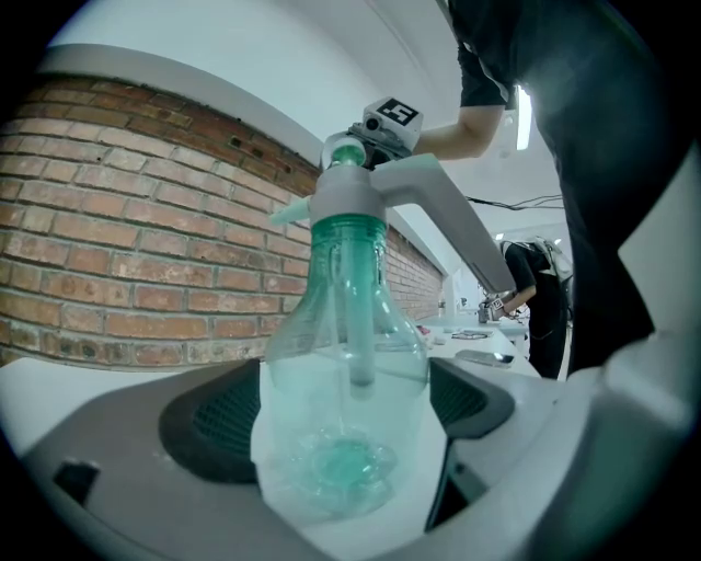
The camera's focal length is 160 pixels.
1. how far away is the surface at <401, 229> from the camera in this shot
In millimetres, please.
approx. 1084 mm
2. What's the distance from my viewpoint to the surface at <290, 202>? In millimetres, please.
approx. 502 mm
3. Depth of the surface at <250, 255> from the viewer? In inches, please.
approx. 15 in
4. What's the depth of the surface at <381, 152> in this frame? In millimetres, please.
approx. 202 mm
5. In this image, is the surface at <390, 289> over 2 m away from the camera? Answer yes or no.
no
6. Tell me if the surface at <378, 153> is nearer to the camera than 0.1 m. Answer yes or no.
no
